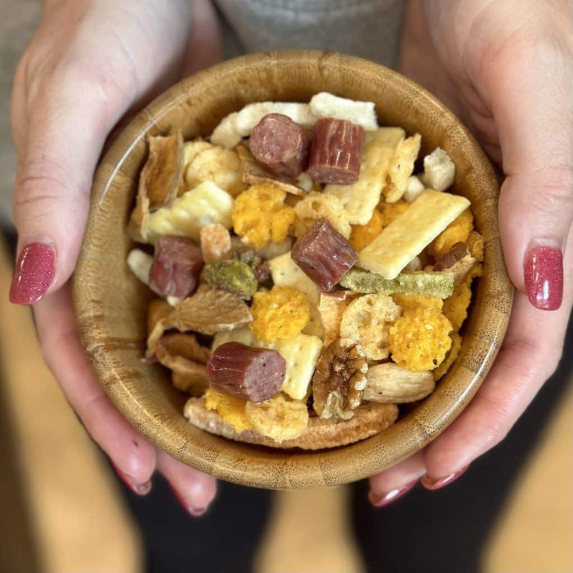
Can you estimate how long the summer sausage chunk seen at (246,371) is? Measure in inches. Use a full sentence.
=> The real-world length of the summer sausage chunk seen at (246,371) comes to approximately 1.0 inches.
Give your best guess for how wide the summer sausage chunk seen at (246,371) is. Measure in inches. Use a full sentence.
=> The estimated width of the summer sausage chunk seen at (246,371) is 0.7 inches.
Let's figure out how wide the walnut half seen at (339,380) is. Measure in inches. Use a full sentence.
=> Measured across, the walnut half seen at (339,380) comes to 0.7 inches.
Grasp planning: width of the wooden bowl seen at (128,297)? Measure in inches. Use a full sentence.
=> The width across the wooden bowl seen at (128,297) works out to 6.2 inches.
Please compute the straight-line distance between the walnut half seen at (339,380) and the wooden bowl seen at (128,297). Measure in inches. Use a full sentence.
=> As the crow flies, the walnut half seen at (339,380) to the wooden bowl seen at (128,297) is 3.6 inches.
